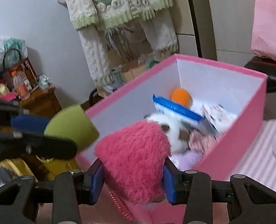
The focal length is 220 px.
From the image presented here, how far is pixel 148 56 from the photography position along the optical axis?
4.166 ft

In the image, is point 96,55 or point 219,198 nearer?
point 219,198

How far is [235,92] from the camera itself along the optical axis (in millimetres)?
383

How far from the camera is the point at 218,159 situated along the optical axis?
25.2 cm

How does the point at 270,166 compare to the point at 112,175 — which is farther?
the point at 270,166

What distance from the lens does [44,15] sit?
1.360m

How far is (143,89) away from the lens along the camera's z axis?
0.419m

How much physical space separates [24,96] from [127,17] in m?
0.712

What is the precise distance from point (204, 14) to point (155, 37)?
0.339 meters

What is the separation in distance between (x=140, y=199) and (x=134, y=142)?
0.035 metres

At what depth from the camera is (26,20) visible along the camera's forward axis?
1284 mm

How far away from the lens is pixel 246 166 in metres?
0.318

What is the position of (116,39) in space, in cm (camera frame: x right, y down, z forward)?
(-16.4, -55.4, 162.3)

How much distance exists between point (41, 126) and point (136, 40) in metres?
1.415

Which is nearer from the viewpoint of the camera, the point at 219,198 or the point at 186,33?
the point at 219,198

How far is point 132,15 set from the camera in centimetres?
103.5

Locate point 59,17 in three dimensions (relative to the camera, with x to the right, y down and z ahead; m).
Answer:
(-0.569, -0.694, 1.438)
